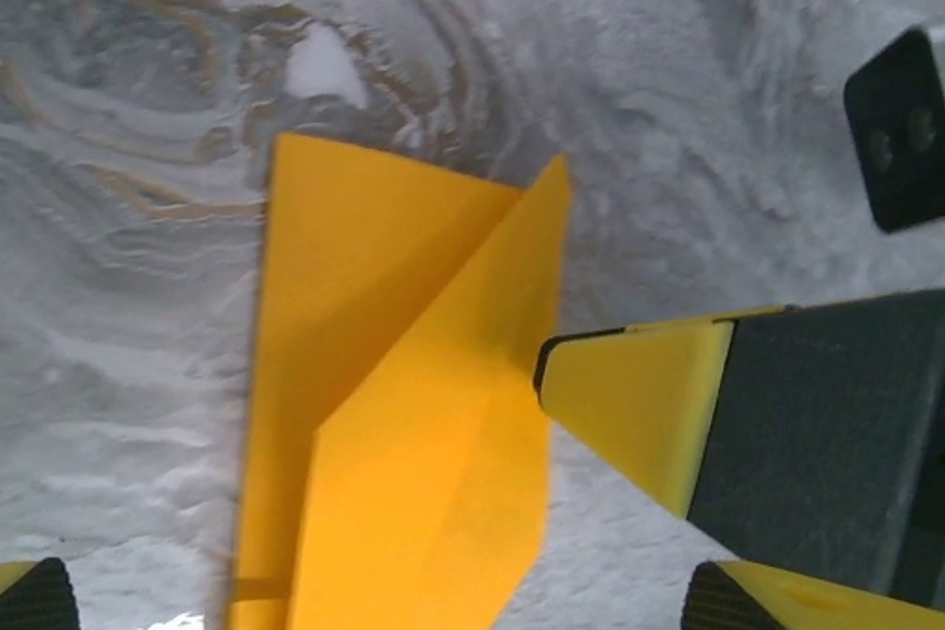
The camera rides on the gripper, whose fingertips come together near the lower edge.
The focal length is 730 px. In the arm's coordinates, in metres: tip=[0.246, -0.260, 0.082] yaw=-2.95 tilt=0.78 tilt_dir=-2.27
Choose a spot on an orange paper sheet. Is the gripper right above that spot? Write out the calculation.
Orange paper sheet: pixel (399, 476)
Going straight down, the gripper lands at: (171, 504)
Gap right in the picture ≈ 0.052 m
Gap up in the picture ≈ 0.001 m
Picture right, in the arm's axes = (cos(yaw), sin(yaw)) = (cos(-2.95), sin(-2.95)) = (-0.982, -0.190)
Picture up, in the arm's axes = (-sin(yaw), cos(yaw)) = (0.190, -0.982)
Move = gap right * picture right + gap up * picture up = 0.052 * (-0.982, -0.190) + 0.001 * (0.190, -0.982) = (-0.051, -0.011) m
Goal = tip + move = (0.246, -0.260) + (-0.051, -0.011) = (0.195, -0.271) m
Distance to move = sqrt((-0.051)^2 + (-0.011)^2) = 0.052 m
Lined up (within 0.02 m)? 0.052 >= 0.02, so no
